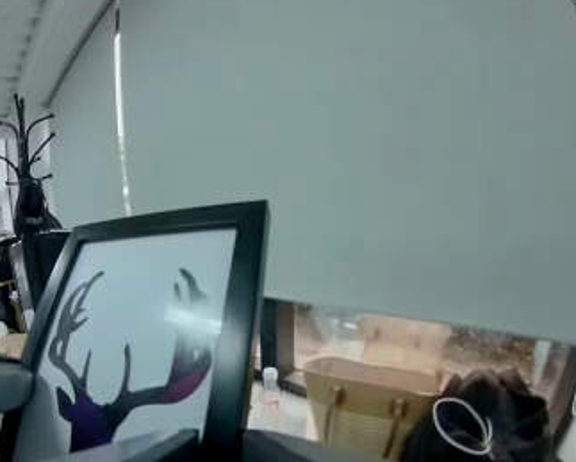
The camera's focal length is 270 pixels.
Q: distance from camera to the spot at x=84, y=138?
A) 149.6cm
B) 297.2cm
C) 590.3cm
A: A) 149.6cm
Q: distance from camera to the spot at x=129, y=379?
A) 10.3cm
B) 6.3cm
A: A) 10.3cm
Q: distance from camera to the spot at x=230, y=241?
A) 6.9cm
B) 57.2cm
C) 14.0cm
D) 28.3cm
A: C) 14.0cm
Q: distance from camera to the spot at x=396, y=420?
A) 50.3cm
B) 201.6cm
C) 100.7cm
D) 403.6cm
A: A) 50.3cm
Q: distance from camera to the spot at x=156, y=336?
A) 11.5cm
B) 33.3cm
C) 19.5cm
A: A) 11.5cm
